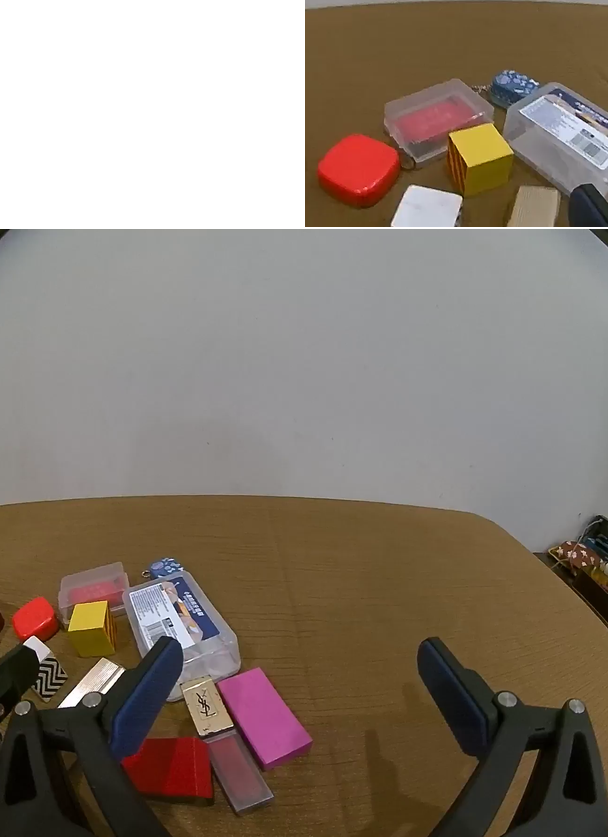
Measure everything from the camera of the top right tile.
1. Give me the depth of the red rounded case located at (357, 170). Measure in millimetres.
195 mm
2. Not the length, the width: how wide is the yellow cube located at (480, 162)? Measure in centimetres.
4.2 cm
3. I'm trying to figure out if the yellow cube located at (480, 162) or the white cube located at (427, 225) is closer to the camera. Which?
the white cube
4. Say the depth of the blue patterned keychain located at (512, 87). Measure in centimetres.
26.6 cm
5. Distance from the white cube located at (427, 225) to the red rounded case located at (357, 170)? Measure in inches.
2.6 in
